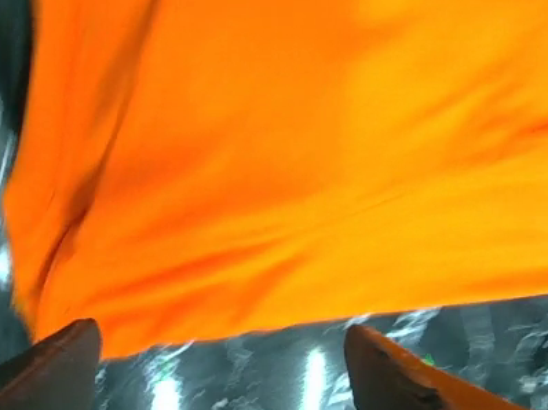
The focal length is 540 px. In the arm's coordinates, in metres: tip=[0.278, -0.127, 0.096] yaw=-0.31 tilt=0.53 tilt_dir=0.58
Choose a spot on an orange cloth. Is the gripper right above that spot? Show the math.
Orange cloth: pixel (299, 125)
Where the gripper would land: (152, 222)
Gap right in the picture ≈ 0.061 m
Gap up in the picture ≈ 0.036 m
Picture right, in the arm's axes = (cos(yaw), sin(yaw)) = (cos(-0.31), sin(-0.31)) = (0.952, -0.305)
Picture up, in the arm's axes = (-sin(yaw), cos(yaw)) = (0.305, 0.952)
Move = gap right × picture right + gap up × picture up = 0.061 × (0.952, -0.305) + 0.036 × (0.305, 0.952) = (0.069, 0.016) m
New position = tip + move = (0.278, -0.127) + (0.069, 0.016) = (0.347, -0.111) m
Distance to move = √(0.069² + 0.016²) = 0.071 m
Lined up (within 0.02 m)? 0.071 ≥ 0.02, so no
